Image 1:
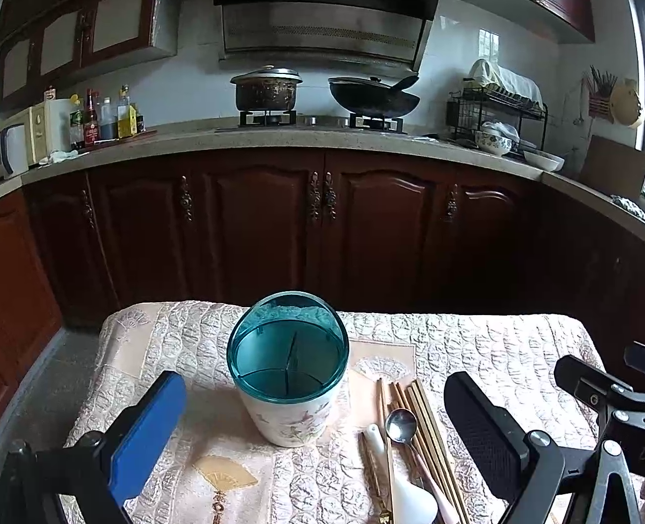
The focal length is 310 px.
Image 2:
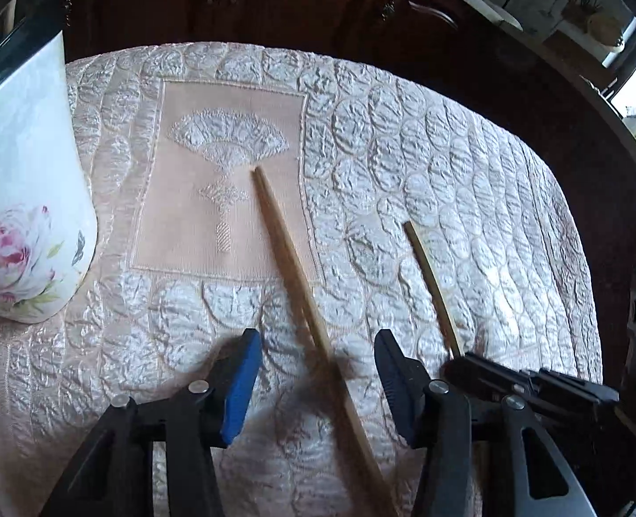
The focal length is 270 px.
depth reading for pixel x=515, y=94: 52.3 centimetres.
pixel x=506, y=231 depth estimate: 22.3 centimetres.
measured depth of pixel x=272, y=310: 12.8 centimetres.
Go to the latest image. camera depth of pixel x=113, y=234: 11.6 centimetres.
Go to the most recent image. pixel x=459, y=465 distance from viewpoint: 4.3 centimetres.
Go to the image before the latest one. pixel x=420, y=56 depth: 109.1 centimetres.
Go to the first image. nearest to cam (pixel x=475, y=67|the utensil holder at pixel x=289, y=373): The utensil holder at pixel x=289, y=373.
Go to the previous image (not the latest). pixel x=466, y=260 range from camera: 103.3 centimetres.
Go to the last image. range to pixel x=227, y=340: 11.5 centimetres.
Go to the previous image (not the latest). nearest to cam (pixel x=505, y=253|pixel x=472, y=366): Pixel x=472, y=366.
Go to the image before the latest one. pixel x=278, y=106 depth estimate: 95.2 centimetres.
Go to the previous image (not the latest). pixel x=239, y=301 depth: 106.6 centimetres.
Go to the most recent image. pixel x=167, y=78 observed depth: 13.3 centimetres.
